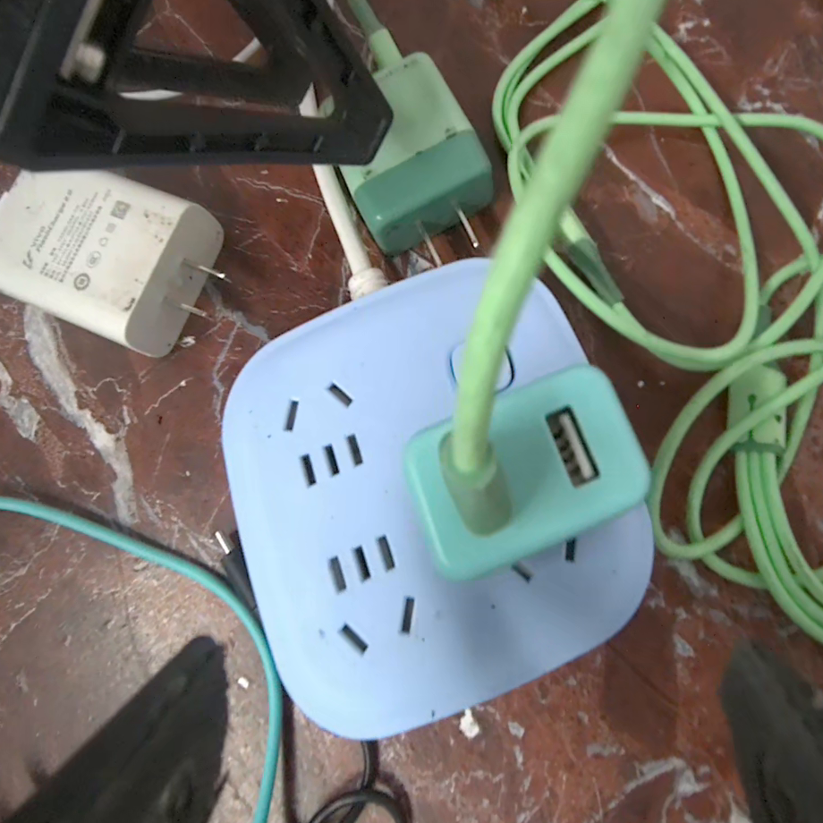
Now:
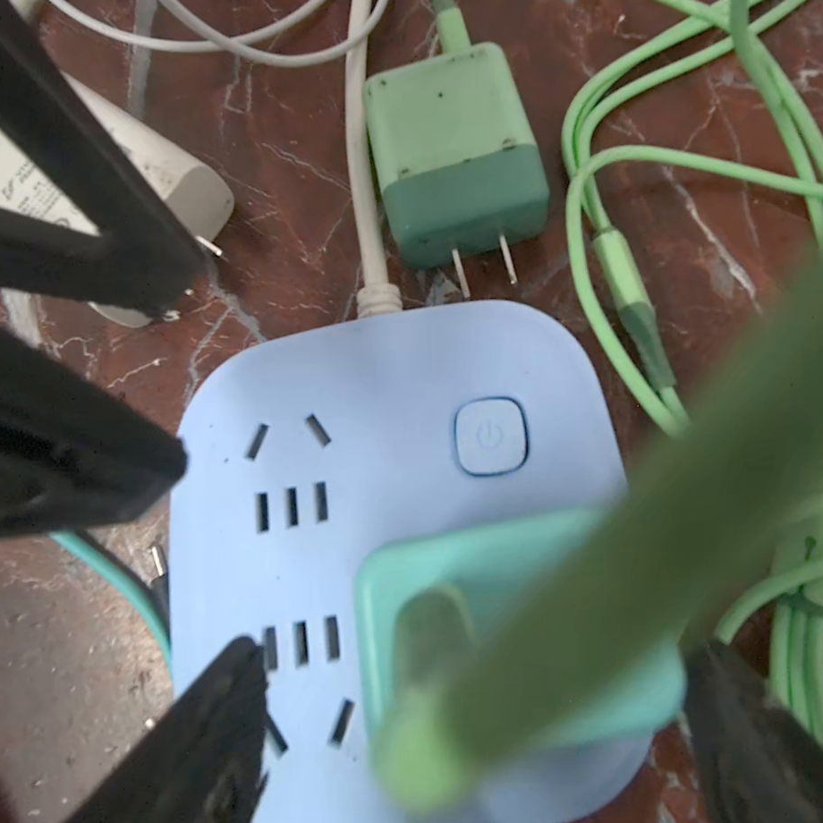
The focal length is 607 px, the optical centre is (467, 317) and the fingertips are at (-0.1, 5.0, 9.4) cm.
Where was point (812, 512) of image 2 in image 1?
[746, 368]
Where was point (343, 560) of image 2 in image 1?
[382, 491]
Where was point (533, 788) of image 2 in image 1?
[562, 622]
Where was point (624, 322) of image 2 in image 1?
[572, 257]
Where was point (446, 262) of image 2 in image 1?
[417, 242]
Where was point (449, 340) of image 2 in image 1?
[431, 299]
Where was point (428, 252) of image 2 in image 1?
[400, 237]
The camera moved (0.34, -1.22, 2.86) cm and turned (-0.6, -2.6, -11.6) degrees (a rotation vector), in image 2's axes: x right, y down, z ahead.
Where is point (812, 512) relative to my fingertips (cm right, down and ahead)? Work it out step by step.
In image 1: (746, 368)
Lens distortion: small, but non-square pixels can throw off triangulation
Estimated depth ≈ 13.8 cm
Right of the camera ≈ 7.9 cm
Down from the camera ≈ 4.2 cm
From the fingertips = (right, down, depth) - fingertips = (7.9, 4.2, 13.8) - (-0.1, 5.0, 9.4) = (8.0, -0.8, 4.4) cm
Between the fingers? no
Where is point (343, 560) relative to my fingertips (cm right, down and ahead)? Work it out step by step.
In image 1: (382, 491)
Lens distortion: small
Without the rotation = (382, 491) rotated by (0.6, 2.6, 11.6) degrees = (378, 465)
Shift in y = 465 - 560 = -95 px
Pixels from centre = 465 - 317 = 148 px
Depth = (focal length * move down - pixels from centre * move ahead) / shift = (607 * (-1.22) - 148 * 2.86) / (-95) = (-740.54 - 423.28) / (-95) = -1163.82 / (-95) = 12.3 cm
Right of the camera ≈ -2.5 cm
Down from the camera ≈ 4.6 cm
From the fingertips = (right, down, depth) - fingertips = (-2.5, 4.6, 12.3) - (-0.1, 5.0, 9.4) = (-2.4, -0.4, 2.9) cm
Between the fingers? no
